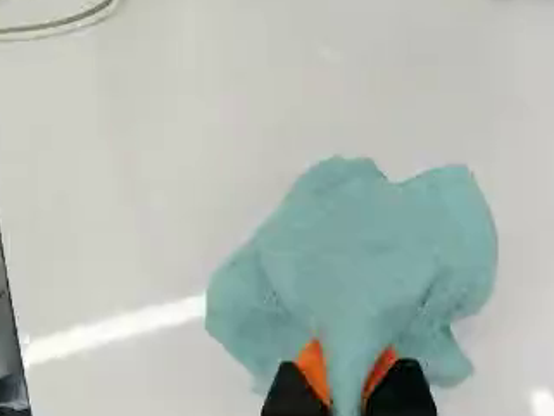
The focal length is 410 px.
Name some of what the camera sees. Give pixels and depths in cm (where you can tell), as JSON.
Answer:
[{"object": "green towel", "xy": [377, 252]}, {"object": "tabletop", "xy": [111, 88], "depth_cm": 40.8}]

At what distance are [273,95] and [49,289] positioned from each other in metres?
0.241

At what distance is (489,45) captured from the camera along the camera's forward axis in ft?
1.231

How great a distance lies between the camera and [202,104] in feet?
1.286

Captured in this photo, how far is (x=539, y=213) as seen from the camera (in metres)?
0.316

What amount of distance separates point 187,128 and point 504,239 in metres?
0.283

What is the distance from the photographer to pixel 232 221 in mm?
350

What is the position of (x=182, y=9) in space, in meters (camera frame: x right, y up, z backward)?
(-0.083, 0.177, -0.429)

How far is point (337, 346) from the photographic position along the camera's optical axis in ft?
0.443

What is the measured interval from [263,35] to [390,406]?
366mm

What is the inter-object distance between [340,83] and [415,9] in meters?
0.104

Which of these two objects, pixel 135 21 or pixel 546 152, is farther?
pixel 135 21

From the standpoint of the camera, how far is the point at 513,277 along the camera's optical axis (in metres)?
0.301

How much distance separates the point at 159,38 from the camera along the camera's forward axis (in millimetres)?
421

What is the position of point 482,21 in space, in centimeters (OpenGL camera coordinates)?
(18.9, 17.1, -38.5)

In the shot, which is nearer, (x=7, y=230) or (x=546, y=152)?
(x=546, y=152)

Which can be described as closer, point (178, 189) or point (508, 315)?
point (508, 315)

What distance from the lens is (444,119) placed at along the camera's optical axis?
1.169 feet
